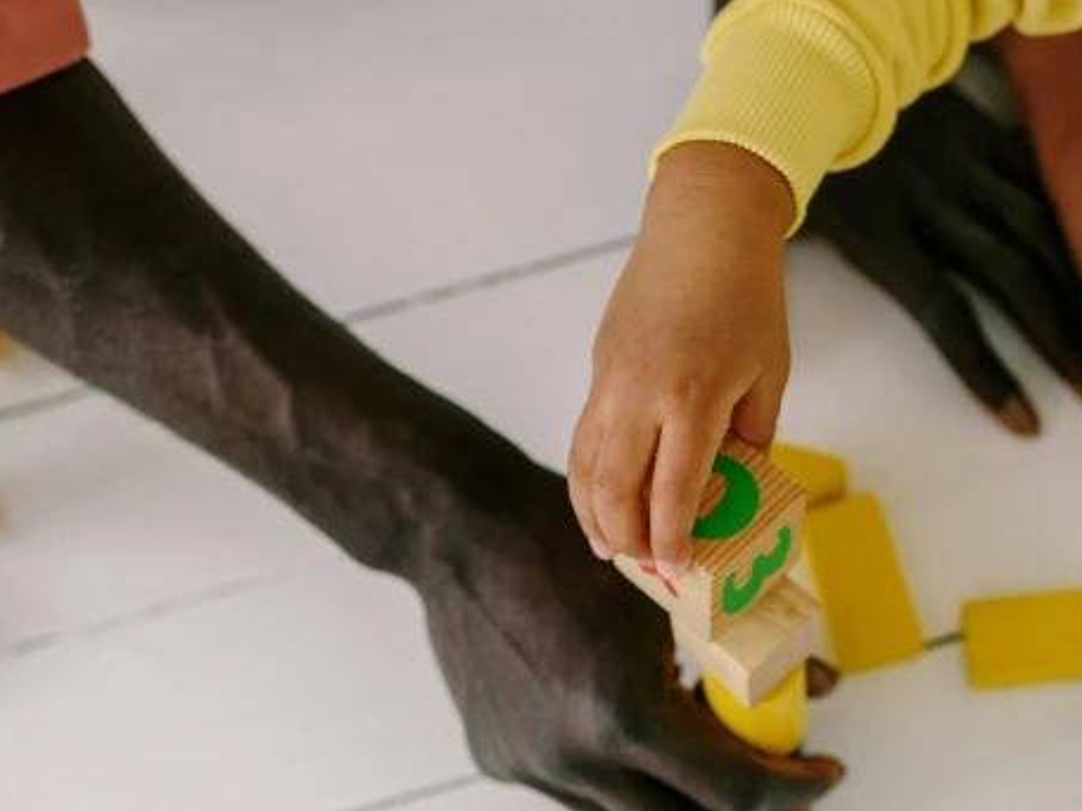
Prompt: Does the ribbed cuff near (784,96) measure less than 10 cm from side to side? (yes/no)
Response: yes

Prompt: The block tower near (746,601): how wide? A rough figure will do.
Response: 5 cm

